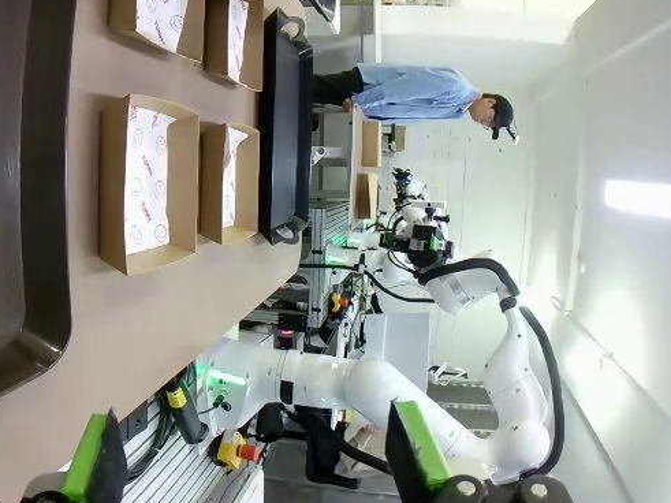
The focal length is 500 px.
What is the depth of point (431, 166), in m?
4.426
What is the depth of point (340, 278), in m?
2.881
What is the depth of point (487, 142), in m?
4.314
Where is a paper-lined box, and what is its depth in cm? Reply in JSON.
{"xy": [126, 193], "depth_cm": 38.4}
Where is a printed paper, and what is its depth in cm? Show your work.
Position in the image: (146, 224)
Opposite edges: (145, 248), (151, 110)
Size in the image = sqrt((151 - 145)^2 + (248 - 110)^2) = 138 px
Actual size: about 12.9 cm
Depth = focal length * actual size / size in the image = 500 * 12.9 / 138 = 46.7 cm
